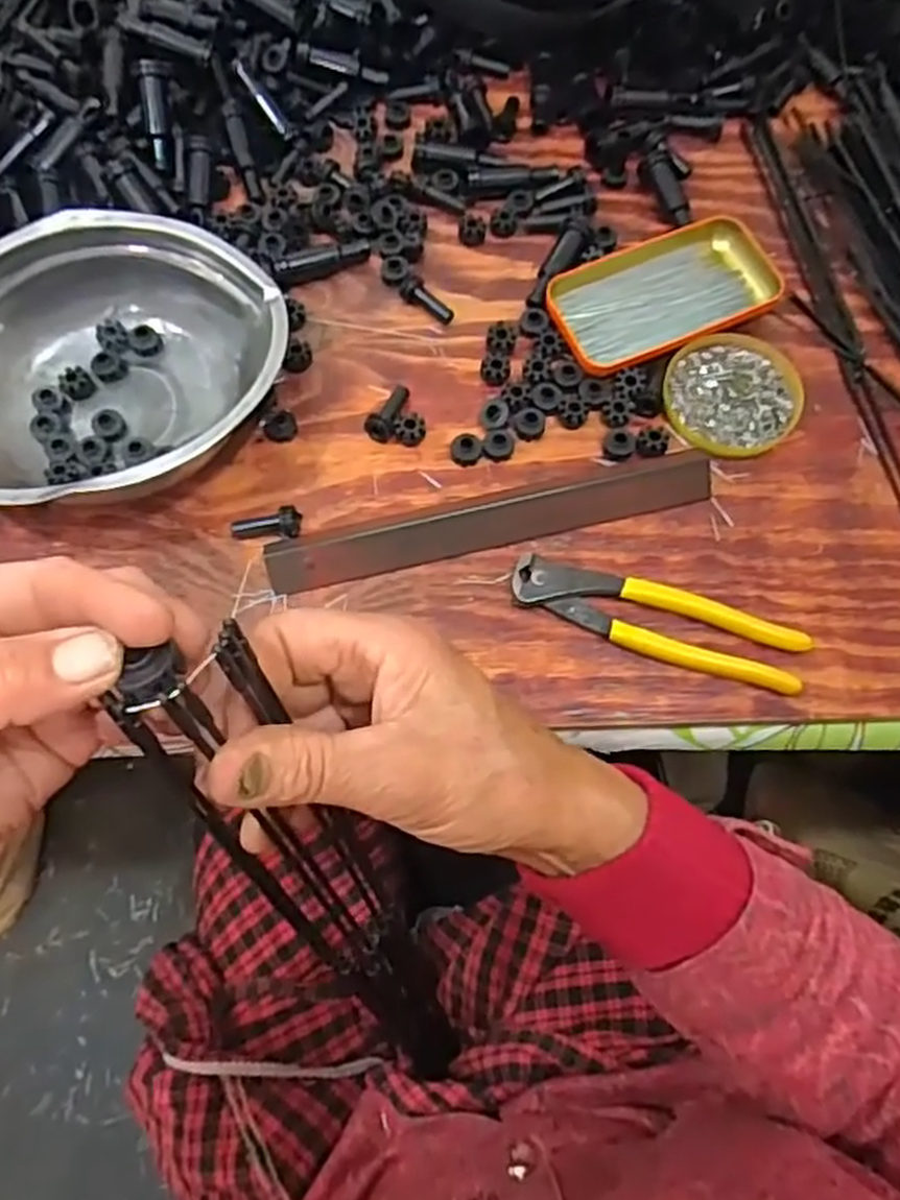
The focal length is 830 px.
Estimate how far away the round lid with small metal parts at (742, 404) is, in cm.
51.2
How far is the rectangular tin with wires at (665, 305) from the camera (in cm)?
53.0
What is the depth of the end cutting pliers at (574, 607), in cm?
46.2
